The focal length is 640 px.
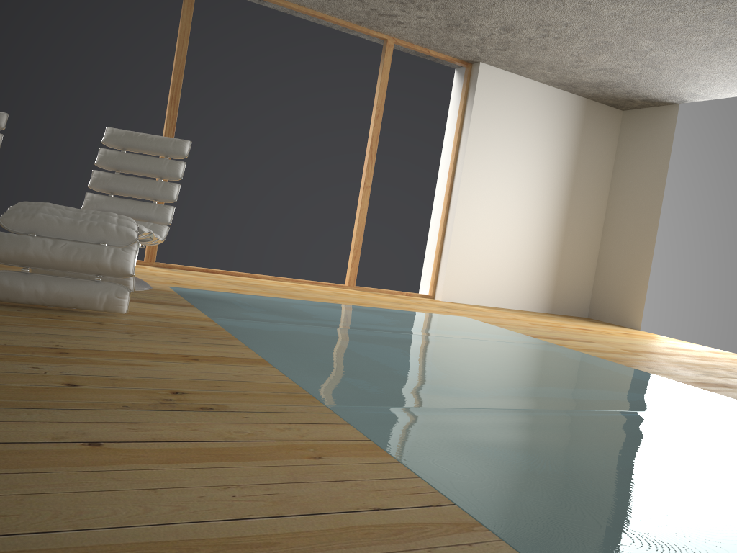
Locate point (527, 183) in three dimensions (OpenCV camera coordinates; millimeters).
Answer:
(1719, -799, 6881)

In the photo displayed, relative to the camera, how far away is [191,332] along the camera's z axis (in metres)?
2.72

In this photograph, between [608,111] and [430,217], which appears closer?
[430,217]

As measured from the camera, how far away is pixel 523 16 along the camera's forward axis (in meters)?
5.08

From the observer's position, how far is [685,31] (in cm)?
485

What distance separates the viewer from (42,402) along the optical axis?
5.03 ft

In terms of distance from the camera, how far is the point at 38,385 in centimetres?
166

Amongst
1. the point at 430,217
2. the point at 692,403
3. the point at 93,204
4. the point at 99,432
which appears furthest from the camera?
the point at 430,217

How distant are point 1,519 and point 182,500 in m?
0.28

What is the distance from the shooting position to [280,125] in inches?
224

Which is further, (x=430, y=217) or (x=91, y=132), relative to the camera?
(x=430, y=217)

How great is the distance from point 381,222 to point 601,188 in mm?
2842

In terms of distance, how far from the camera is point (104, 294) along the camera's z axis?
2736 mm

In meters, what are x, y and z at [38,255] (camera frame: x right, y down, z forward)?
(-1.36, -0.01, 2.63)

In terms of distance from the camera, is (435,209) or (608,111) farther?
(608,111)

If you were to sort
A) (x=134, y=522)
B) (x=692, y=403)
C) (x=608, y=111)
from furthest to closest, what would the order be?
(x=608, y=111) → (x=692, y=403) → (x=134, y=522)

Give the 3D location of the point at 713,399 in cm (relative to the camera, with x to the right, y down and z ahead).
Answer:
(169, 70, 313)

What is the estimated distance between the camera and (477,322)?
4953mm

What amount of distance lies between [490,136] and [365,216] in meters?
1.60

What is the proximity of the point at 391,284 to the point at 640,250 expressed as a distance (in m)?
2.82

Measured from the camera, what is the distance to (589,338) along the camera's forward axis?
5185 millimetres

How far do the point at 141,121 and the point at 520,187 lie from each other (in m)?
3.86

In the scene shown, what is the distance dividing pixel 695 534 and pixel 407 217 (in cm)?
514
